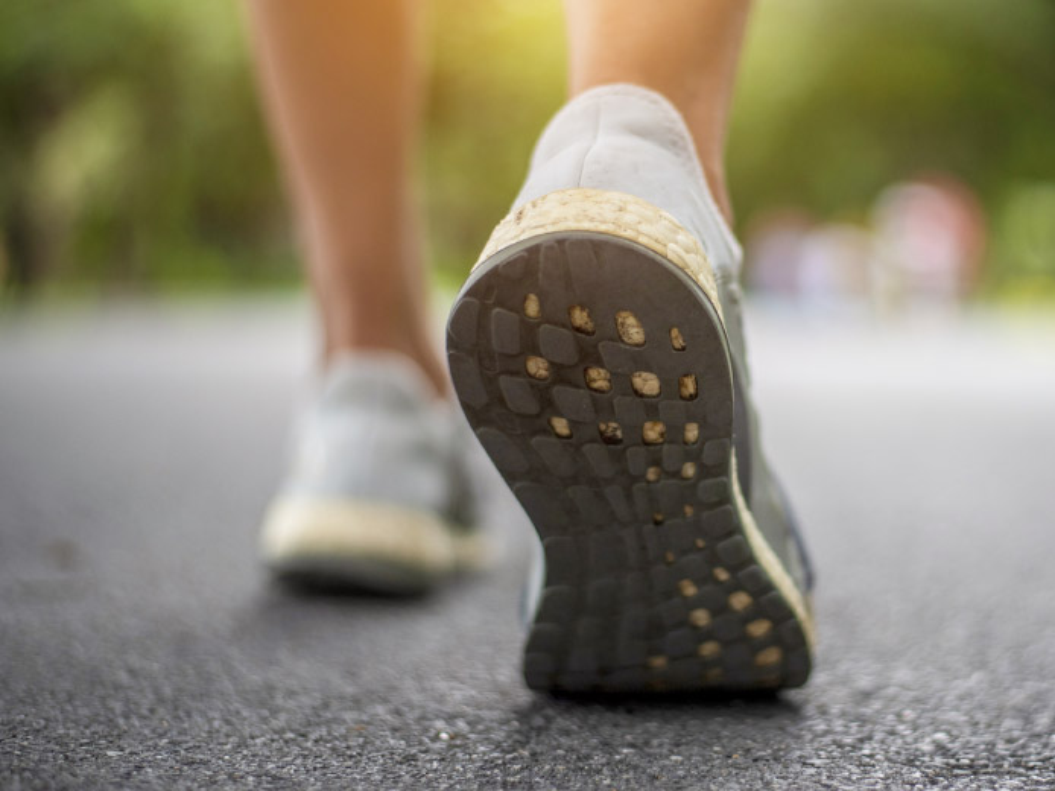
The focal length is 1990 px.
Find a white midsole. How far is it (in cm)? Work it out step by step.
Position in the image: (365, 534)
Edges: (263, 520), (484, 548)
Span in pixels = sqrt((484 - 263)**2 + (548 - 520)**2) = 223 px
Physical span ~ 9.8 cm
Distance = focal length * physical span / span in pixels = 1990 * 9.8 / 223 = 87.5 cm
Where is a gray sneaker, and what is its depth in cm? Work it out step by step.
Position in the image: (630, 414)
Edges: (570, 104), (684, 688)
Span in pixels = sqrt((684 - 570)**2 + (688 - 104)**2) = 595 px
Physical span ~ 19.4 cm
Distance = focal length * physical span / span in pixels = 1990 * 19.4 / 595 = 64.9 cm
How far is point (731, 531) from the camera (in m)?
0.66
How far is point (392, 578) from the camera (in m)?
0.87
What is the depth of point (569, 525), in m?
0.66
